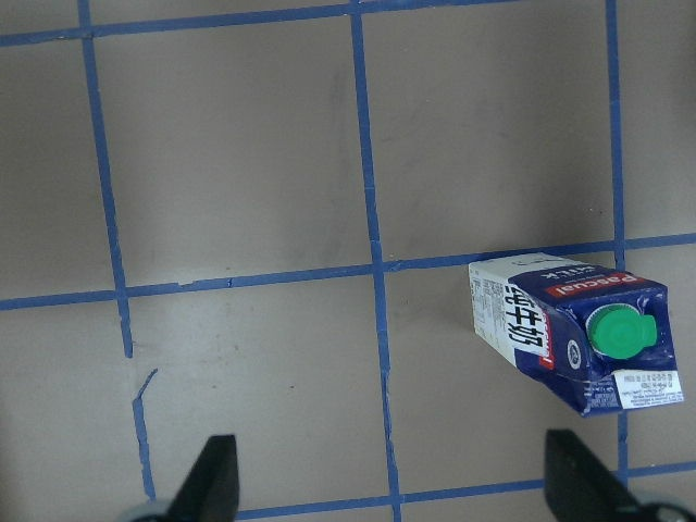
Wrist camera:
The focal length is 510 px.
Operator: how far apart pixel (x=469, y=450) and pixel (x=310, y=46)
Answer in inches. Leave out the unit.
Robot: 16.6
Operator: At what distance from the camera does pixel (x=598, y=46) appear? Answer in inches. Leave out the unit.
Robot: 18.4
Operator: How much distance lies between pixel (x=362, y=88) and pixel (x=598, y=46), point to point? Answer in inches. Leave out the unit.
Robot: 8.8
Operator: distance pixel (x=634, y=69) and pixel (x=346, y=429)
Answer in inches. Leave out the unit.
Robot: 17.4
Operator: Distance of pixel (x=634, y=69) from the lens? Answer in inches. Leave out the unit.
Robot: 18.6
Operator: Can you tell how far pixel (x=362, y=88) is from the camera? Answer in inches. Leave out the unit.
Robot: 18.3
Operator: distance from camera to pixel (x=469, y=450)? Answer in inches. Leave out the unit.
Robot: 20.1
